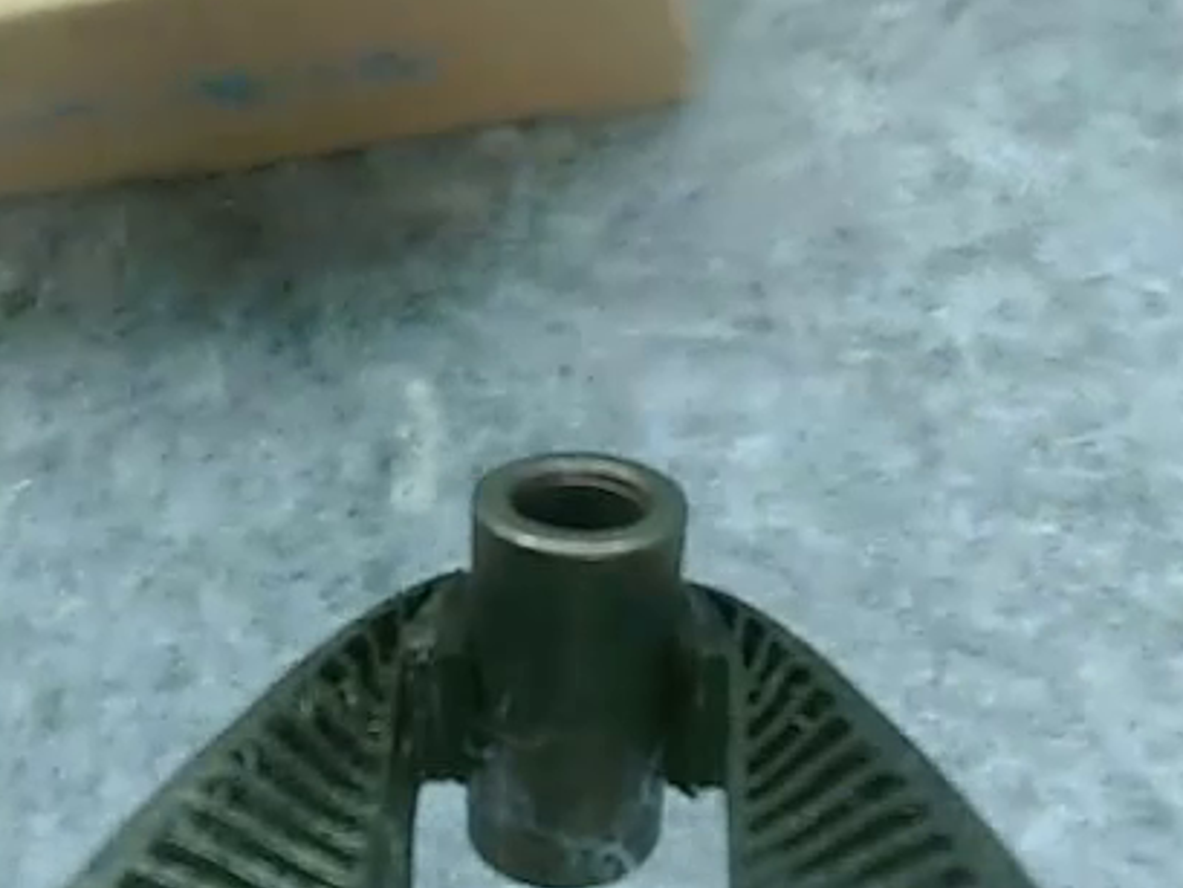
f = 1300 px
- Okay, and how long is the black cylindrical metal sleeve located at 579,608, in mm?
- 37 millimeters
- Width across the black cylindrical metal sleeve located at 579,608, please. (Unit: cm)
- 1.7 centimeters
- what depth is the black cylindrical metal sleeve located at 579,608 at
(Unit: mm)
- 103 millimeters
